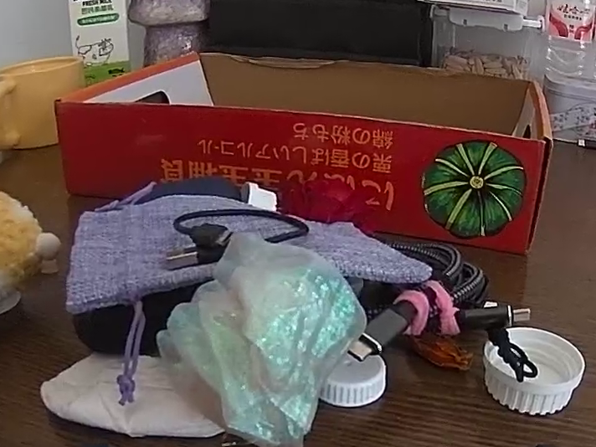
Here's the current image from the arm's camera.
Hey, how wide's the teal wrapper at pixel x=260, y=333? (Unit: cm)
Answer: 5.0 cm.
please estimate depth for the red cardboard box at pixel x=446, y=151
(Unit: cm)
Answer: 33.8 cm.
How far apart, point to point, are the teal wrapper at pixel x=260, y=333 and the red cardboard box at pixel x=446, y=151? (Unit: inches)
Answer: 7.9 in.
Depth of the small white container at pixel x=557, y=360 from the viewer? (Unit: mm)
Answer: 245 mm.
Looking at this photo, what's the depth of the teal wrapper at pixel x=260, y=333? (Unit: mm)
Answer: 183 mm.
